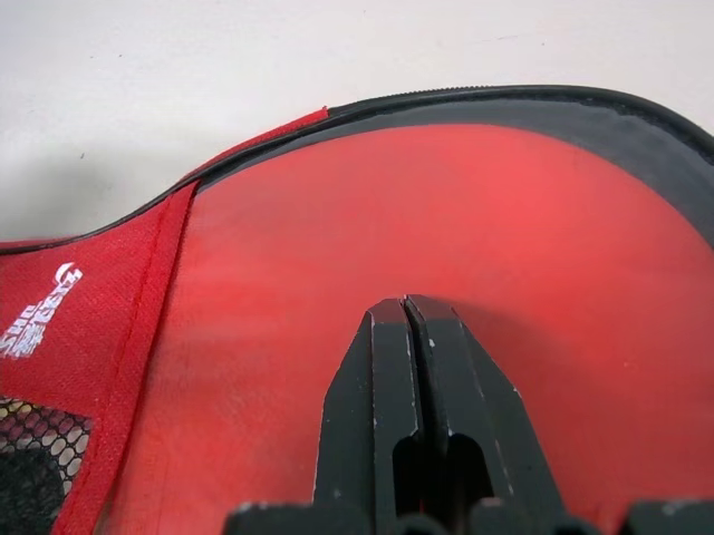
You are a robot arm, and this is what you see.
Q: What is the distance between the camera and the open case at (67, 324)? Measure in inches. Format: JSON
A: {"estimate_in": 5.0}
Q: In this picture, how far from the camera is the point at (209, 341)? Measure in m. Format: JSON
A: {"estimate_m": 0.118}
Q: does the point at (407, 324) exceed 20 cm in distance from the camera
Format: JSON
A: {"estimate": false}
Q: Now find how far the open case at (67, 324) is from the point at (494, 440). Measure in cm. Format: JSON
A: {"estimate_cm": 12.2}
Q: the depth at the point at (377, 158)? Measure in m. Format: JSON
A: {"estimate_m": 0.136}
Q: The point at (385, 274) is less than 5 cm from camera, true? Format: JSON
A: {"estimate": false}
